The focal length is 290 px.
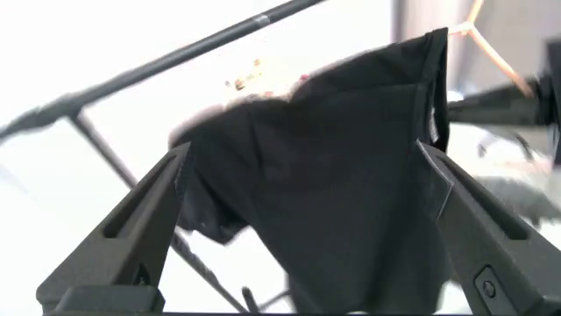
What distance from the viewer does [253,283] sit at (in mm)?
1279
